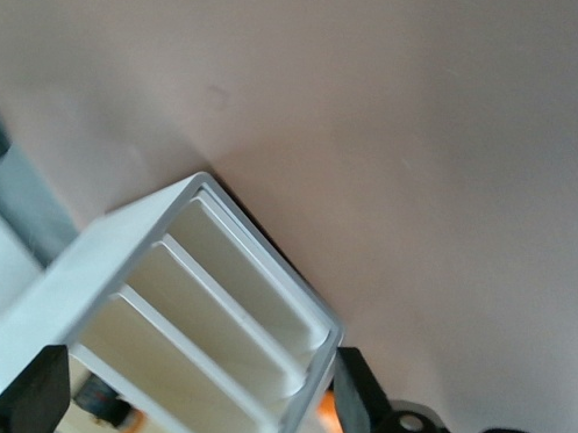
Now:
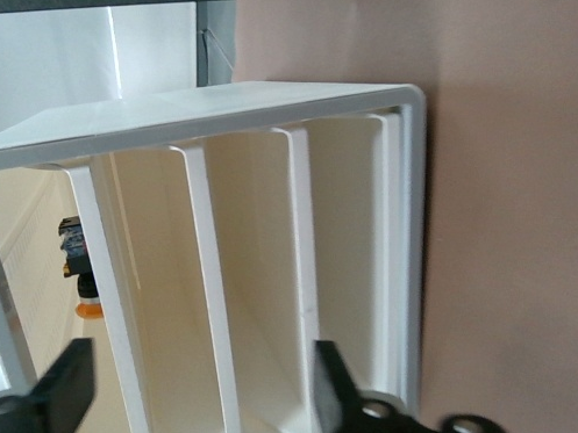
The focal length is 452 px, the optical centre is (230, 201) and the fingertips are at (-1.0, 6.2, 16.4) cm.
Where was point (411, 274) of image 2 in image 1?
[274, 256]
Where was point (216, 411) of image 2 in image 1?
[247, 421]
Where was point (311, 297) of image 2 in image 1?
[239, 310]
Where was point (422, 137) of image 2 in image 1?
[223, 192]
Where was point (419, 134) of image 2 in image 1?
[220, 191]
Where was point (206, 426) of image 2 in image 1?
out of view
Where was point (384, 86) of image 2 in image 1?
[186, 181]
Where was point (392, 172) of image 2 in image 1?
[224, 218]
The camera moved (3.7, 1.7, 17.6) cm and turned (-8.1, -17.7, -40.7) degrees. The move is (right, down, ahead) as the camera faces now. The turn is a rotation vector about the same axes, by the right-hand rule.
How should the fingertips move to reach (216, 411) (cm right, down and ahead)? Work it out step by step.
In image 1: (247, 421)
Lens distortion: small
With the camera's turn undone = (247, 421) rotated by (8.1, 17.7, 40.7) degrees = (252, 359)
Parallax in y = 359 - 411 = -52 px
Pixels from centre = 359 - 201 = 158 px
Depth = (focal length · move down - pixels from centre · move ahead) / parallax = (452 · 1.7 - 158 · 17.6) / (-52) = (768.4 - 2780.8) / (-52) = -2012.4 / (-52) = 38.7 cm
Right of the camera ≈ -1.2 cm
Down from the camera ≈ 18.2 cm
From the fingertips = (right, down, depth) - fingertips = (-1.2, 18.2, 38.7) - (-1.0, 6.2, 16.4) = (-0.2, 12.0, 22.3) cm
Between the fingers? no
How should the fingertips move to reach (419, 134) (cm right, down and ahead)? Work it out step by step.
In image 1: (220, 191)
Lens distortion: small
With the camera's turn undone = (220, 191) rotated by (8.1, 17.7, 40.7) degrees = (385, 175)
Parallax in y = 175 - 134 = 41 px
Pixels from centre = 175 - 201 = -26 px
Depth = (focal length · move down - pixels from centre · move ahead) / parallax = (452 · 1.7 - (-26) · 17.6) / 41 = (768.4 - (-457.6)) / 41 = 1226 / 41 = 29.9 cm
Right of the camera = (x - centre x) · depth / focal length = (419 - 230) · 29.9 / 452 = 12.5 cm
Down from the camera = (y - centre y) · depth / focal length = (134 - 201) · 29.9 / 452 = -4.4 cm
From the fingertips = (right, down, depth) - fingertips = (12.5, -4.4, 29.9) - (-1.0, 6.2, 16.4) = (13.5, -10.6, 13.5) cm
Between the fingers? no
